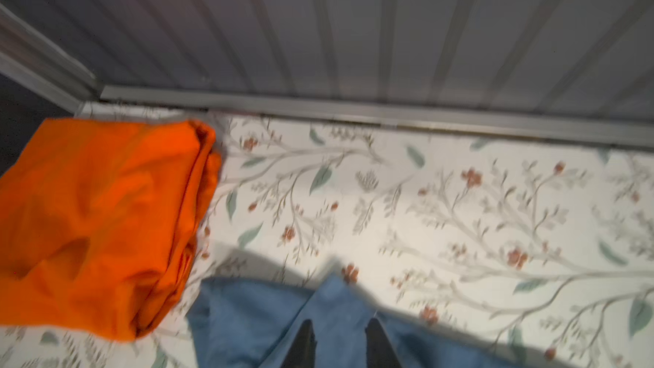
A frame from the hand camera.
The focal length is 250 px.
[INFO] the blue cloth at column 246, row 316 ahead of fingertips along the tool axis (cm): 8.7
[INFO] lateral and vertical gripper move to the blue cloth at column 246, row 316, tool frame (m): left: 0.078; down: 0.099
